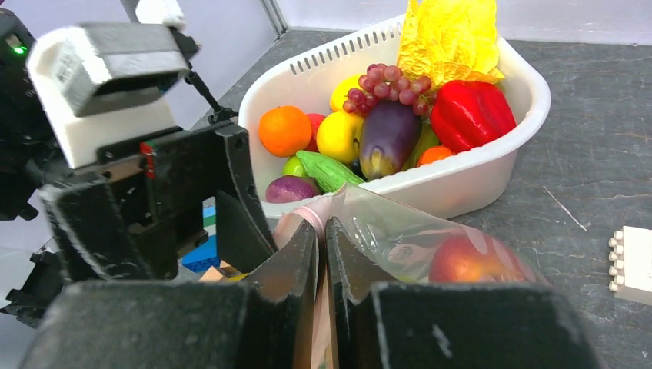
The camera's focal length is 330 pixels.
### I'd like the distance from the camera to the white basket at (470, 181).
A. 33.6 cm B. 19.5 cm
A.

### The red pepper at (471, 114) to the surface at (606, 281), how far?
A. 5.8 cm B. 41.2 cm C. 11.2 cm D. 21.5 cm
D.

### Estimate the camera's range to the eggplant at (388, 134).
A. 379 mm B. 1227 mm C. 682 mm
A.

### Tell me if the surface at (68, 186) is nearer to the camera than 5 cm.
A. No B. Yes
A.

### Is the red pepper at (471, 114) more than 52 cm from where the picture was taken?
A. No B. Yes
A.

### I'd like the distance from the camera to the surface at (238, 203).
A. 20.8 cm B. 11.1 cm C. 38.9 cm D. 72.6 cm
A.

